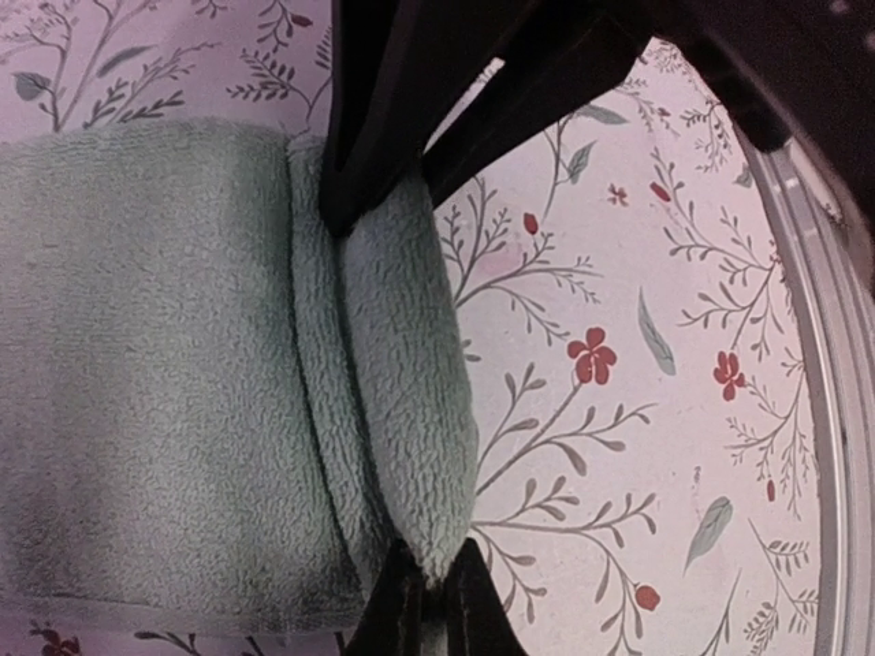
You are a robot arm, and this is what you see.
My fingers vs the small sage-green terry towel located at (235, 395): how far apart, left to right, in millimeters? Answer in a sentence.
Lining my fingers up with the small sage-green terry towel located at (235, 395) takes a sideways move of 45 millimeters to the left.
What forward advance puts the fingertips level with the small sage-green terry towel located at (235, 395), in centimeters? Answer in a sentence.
The forward offset of the small sage-green terry towel located at (235, 395) from the gripper's fingertips along the gripper's pointing direction is 2.0 centimeters.
